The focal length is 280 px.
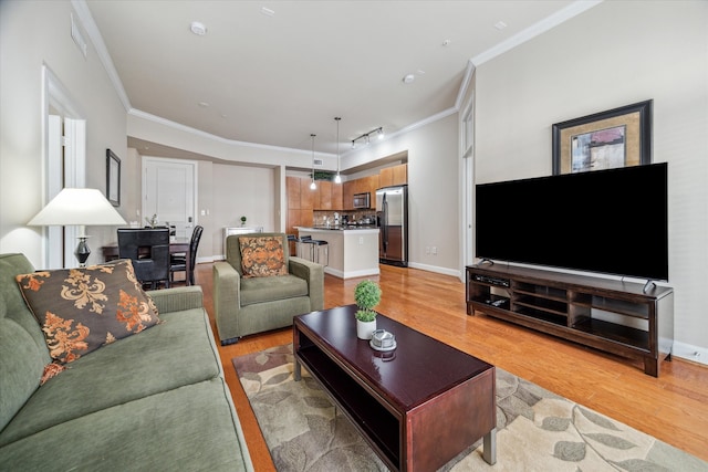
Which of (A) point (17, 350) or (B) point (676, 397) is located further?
(B) point (676, 397)

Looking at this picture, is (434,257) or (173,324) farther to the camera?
(434,257)

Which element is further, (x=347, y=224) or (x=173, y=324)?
(x=347, y=224)

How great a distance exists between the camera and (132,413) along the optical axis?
883 mm

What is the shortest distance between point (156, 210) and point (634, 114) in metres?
7.71

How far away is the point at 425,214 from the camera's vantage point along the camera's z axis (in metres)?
5.62

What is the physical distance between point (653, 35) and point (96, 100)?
5.20m

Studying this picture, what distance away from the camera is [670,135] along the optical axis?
211 cm

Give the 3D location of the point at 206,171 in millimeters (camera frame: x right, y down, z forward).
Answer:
(-3518, -1529, 6770)

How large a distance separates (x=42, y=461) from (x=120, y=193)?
4.55 metres

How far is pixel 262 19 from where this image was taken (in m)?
2.69

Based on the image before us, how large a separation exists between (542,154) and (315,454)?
3.14 metres

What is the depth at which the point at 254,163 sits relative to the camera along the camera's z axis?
6996mm

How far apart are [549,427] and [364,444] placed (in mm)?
934

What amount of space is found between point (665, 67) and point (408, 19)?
2.07 m

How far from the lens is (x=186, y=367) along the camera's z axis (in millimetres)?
1198

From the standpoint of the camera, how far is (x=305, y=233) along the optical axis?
6559mm

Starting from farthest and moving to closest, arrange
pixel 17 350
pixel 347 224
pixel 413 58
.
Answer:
pixel 347 224 > pixel 413 58 > pixel 17 350

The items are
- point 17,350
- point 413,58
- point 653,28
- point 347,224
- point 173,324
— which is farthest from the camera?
point 347,224

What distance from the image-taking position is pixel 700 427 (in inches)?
56.4

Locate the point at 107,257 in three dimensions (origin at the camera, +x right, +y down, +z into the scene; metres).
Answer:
(-3.00, 0.26, 3.47)

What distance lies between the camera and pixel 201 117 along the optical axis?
511 cm

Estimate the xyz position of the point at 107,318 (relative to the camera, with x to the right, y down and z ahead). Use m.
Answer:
(-1.21, 0.41, 1.39)
